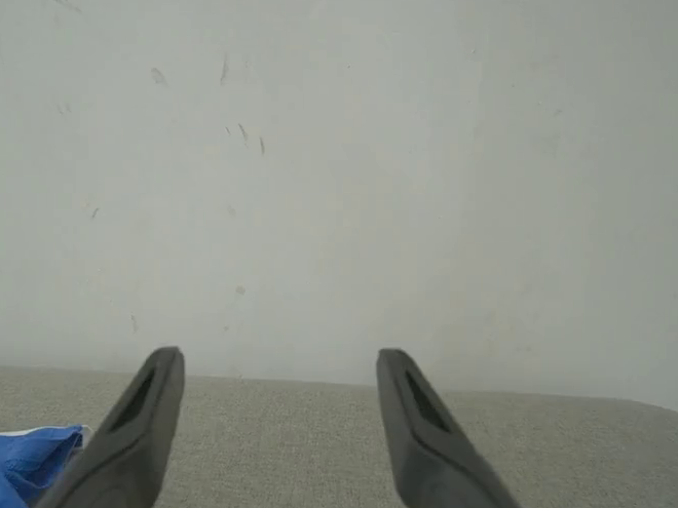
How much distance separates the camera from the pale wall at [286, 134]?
about 19.0 in
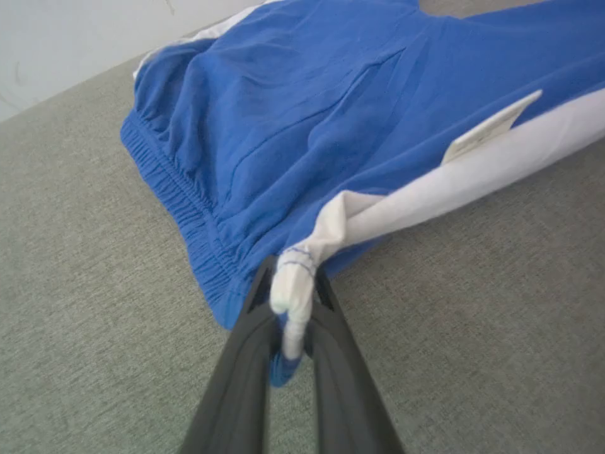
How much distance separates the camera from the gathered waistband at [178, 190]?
about 6.8 in
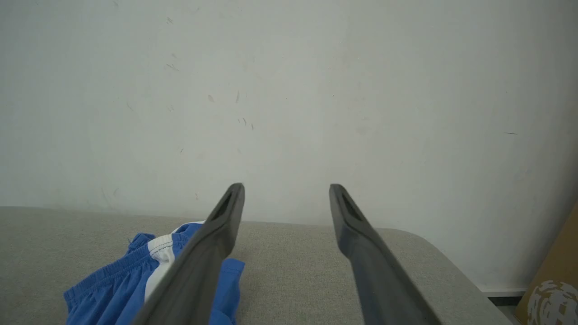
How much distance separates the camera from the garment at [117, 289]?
about 8.5 in
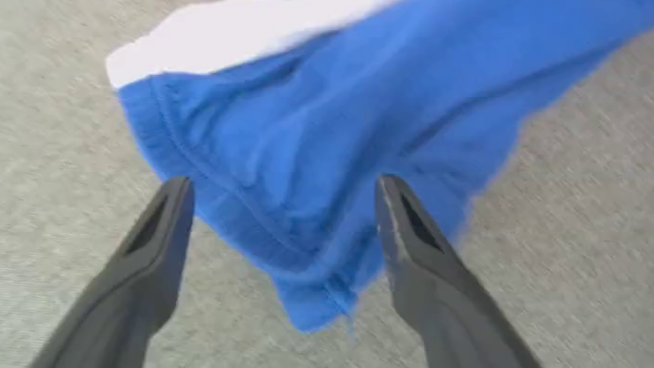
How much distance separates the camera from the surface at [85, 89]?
about 7.4 in
